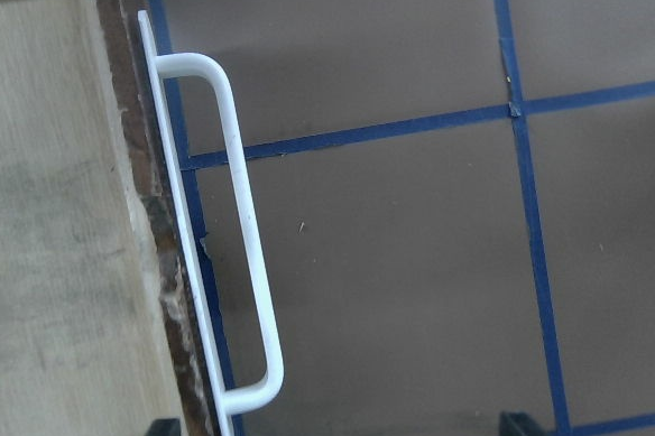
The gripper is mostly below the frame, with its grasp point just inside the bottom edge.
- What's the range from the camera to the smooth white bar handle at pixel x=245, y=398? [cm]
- Approximately 24.7 centimeters.
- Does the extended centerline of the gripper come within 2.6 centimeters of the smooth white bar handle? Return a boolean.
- false
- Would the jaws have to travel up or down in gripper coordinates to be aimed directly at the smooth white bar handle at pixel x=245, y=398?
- Down.
